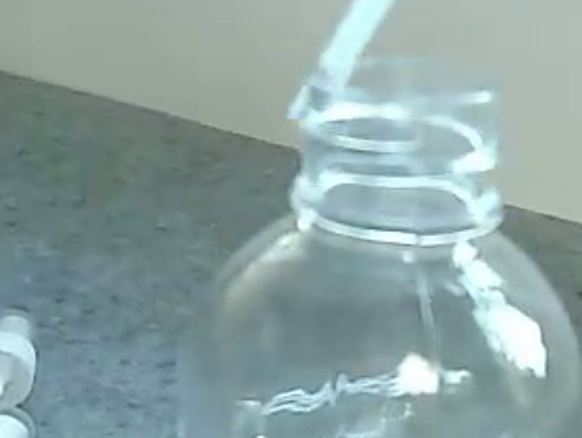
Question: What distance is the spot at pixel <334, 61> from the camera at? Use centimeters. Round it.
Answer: 52

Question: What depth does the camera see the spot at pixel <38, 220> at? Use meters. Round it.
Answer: 0.47

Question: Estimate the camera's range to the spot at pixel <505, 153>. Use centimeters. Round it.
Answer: 49

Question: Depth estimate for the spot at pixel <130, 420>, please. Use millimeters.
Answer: 332

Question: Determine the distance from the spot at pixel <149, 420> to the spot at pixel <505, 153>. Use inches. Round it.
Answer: 10

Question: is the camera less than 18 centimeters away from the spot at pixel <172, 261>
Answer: No.

